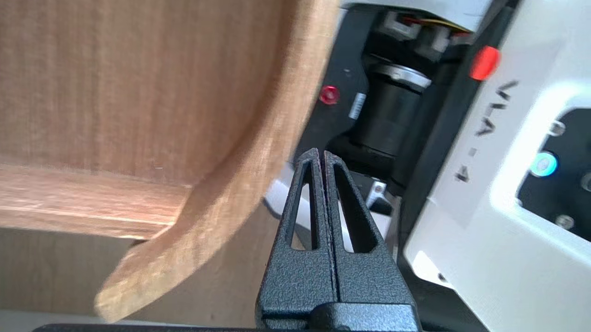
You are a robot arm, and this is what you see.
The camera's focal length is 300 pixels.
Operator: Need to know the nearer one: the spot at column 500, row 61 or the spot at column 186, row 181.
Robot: spot at column 500, row 61
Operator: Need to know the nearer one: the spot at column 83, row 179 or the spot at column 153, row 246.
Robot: spot at column 153, row 246
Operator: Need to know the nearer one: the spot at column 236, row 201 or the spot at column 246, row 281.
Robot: spot at column 236, row 201
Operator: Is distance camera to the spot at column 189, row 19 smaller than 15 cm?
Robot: nope
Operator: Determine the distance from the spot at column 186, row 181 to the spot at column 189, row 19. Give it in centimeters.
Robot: 11.8
